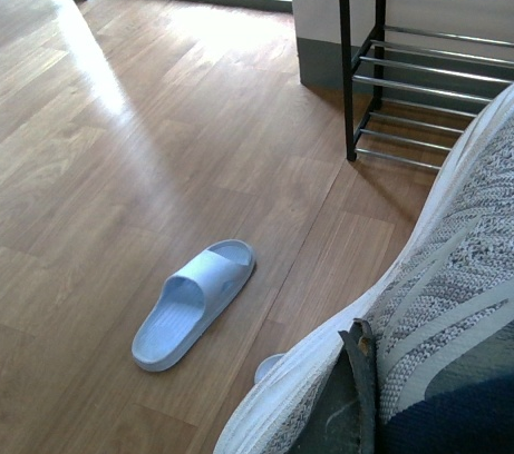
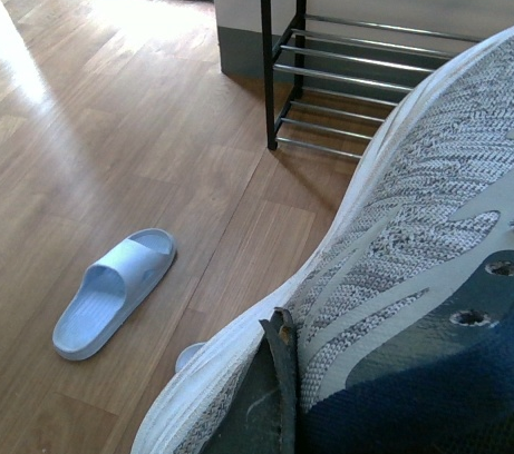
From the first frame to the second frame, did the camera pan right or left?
right
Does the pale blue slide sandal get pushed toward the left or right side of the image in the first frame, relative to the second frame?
right
